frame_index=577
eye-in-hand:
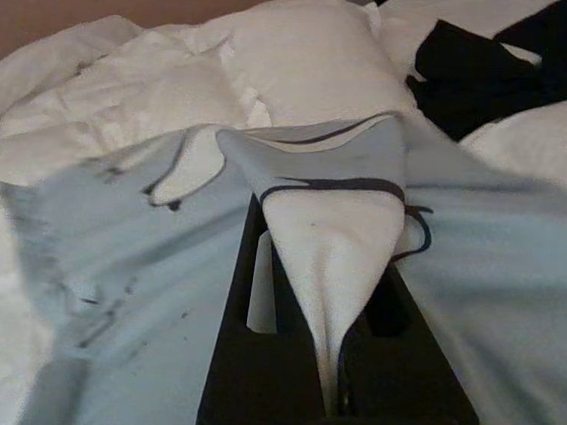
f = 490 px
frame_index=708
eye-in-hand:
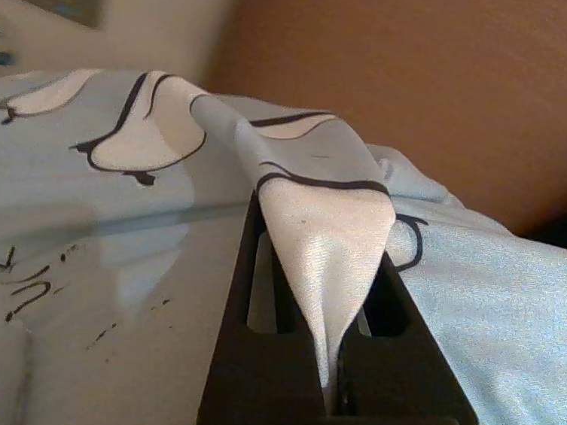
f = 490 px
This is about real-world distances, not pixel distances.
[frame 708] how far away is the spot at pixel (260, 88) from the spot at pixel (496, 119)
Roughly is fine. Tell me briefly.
Straight line: 0.26 m.

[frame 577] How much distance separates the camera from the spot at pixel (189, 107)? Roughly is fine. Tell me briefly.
It's roughly 0.93 m from the lens.

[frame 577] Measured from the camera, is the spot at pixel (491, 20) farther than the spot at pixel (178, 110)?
yes

